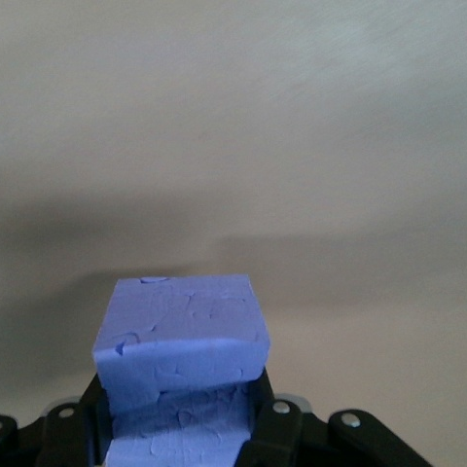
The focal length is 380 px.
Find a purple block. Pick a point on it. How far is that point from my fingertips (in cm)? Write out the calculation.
Where the fingertips would meet: at (183, 372), depth ≈ 16.4 cm
Purple block: at (174, 333), depth ≈ 13.2 cm
Forward = object depth − fingertip depth = 13.2 − 16.4 = -3.2 cm
Right of the fingertips ≈ -0.1 cm
Down from the fingertips ≈ -2.5 cm
Straight-line distance = √(forward² + right² + down²) = √((-3.2)² + (-0.1)² + (-2.5)²) = 4.1 cm
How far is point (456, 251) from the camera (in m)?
0.254
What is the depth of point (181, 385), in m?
0.127
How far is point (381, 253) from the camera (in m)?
0.256
